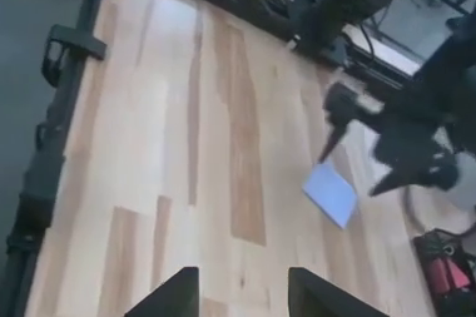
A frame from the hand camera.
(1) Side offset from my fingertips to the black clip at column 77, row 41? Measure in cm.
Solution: 15.4 cm left
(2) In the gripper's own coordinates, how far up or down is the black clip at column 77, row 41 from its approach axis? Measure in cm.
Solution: 7.4 cm up
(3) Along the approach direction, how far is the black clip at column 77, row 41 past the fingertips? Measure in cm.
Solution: 39.0 cm
